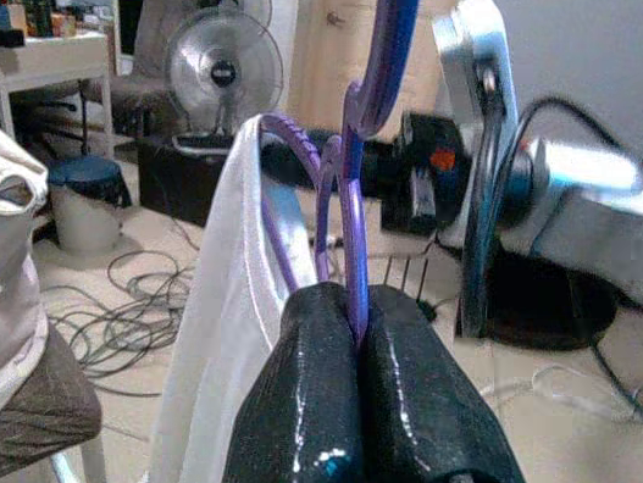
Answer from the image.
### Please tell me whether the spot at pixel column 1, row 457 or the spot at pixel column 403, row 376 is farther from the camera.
spot at pixel column 1, row 457

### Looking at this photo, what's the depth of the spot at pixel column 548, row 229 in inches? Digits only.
11

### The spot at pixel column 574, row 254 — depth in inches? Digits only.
11

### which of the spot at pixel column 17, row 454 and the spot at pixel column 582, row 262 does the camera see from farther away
spot at pixel column 17, row 454

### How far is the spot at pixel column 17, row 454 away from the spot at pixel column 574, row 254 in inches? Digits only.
26

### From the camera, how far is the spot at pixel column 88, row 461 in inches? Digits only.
28

